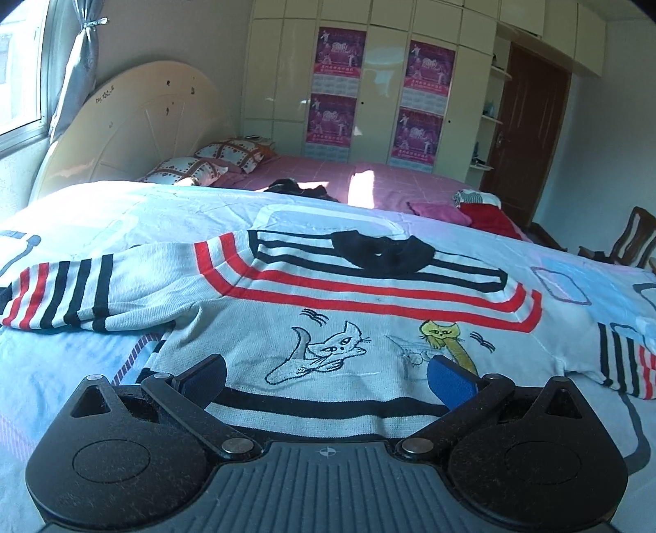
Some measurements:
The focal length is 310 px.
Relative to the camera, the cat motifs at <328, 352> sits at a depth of 0.28 metres.
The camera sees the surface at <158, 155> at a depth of 1.33 metres.
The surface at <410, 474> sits 0.05 metres from the camera.
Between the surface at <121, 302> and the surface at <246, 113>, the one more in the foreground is the surface at <121, 302>.
